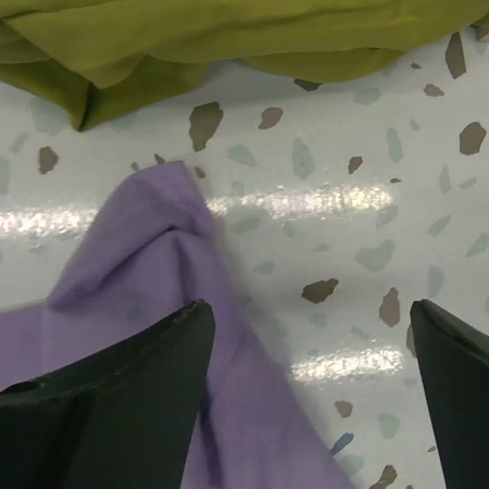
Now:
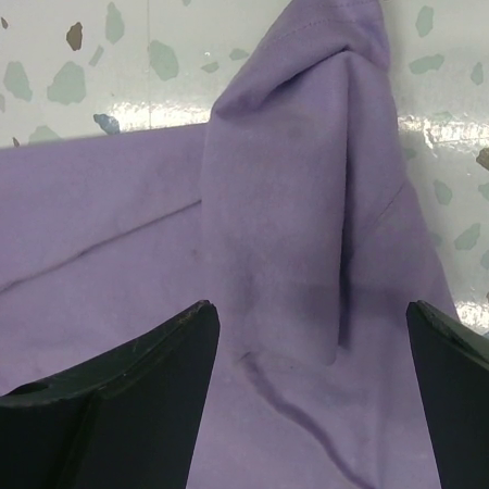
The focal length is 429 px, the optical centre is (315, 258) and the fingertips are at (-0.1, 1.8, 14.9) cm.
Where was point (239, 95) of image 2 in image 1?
[74, 284]
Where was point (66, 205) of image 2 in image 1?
out of view
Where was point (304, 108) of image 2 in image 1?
[140, 285]
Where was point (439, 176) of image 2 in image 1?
[274, 315]
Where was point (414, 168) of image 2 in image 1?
[251, 313]
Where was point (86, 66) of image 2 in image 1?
out of view
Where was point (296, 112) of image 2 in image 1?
[133, 290]
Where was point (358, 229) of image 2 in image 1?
[212, 381]
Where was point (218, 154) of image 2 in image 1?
[61, 342]
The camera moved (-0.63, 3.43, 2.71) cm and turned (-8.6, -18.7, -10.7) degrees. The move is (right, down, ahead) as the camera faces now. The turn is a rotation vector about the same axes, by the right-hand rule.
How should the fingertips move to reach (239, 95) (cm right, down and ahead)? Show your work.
Match in image 1: (74, 284)
Lens distortion: small
Without the rotation = (74, 284) rotated by (8.6, 18.7, 10.7) degrees = (238, 192)
Parallax in y = 192 - 95 = 97 px
Pixels from centre = 192 - 258 = -66 px
Depth = (focal length * move down - pixels from centre * move ahead) / parallax = (429 * 3.43 - (-66) * 2.71) / 97 = (1471.47 - (-178.86)) / 97 = 1650.33 / 97 = 17.0 cm
Right of the camera = (x - centre x) * depth / focal length = (239 - 315) * 17.0 / 429 = -3.0 cm
Down from the camera = (y - centre y) * depth / focal length = (95 - 258) * 17.0 / 429 = -6.5 cm
From the fingertips = (right, down, depth) - fingertips = (-3.0, -6.5, 17.0) - (-0.1, 1.8, 14.9) = (-2.9, -8.3, 2.1) cm
Between the fingers? no
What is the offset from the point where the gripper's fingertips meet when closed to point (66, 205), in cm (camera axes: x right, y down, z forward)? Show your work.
Match in image 1: out of view, so can't triangulate
Depth by eye: about 22.4 cm
Right of the camera = (x - centre x) * depth / focal length = (66 - 315) * 22.4 / 429 = -13.0 cm
Down from the camera = (y - centre y) * depth / focal length = (205 - 258) * 22.4 / 429 = -2.8 cm
From the fingertips = (right, down, depth) - fingertips = (-13.0, -2.8, 22.4) - (-0.1, 1.8, 14.9) = (-12.9, -4.6, 7.5) cm
Between the fingers? no
